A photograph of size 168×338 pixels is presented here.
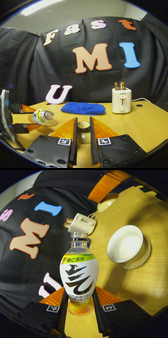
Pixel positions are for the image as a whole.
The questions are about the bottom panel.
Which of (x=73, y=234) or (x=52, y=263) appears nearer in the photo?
(x=73, y=234)

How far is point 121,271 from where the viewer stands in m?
0.167

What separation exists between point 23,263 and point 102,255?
2.219 ft

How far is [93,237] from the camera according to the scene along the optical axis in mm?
468

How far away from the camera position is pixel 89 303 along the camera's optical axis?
104 millimetres

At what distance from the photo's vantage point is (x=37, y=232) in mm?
580

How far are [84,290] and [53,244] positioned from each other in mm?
643

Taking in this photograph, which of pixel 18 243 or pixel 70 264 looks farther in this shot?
pixel 18 243

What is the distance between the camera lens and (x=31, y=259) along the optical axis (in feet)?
1.827

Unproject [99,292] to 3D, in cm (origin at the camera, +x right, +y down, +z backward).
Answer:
(2.5, 6.8, -10.0)

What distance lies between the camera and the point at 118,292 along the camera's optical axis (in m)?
0.141

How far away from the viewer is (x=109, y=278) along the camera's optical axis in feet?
0.621

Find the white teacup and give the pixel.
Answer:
(125, 243)

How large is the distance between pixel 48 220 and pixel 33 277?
0.644 m

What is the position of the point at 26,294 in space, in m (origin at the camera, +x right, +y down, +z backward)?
(-0.559, 0.456, -0.467)

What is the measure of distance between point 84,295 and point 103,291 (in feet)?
0.113

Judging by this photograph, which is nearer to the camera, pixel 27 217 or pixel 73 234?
pixel 73 234

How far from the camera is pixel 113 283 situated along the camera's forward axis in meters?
0.168

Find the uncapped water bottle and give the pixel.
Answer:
[79,272]

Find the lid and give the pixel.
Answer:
(107, 201)
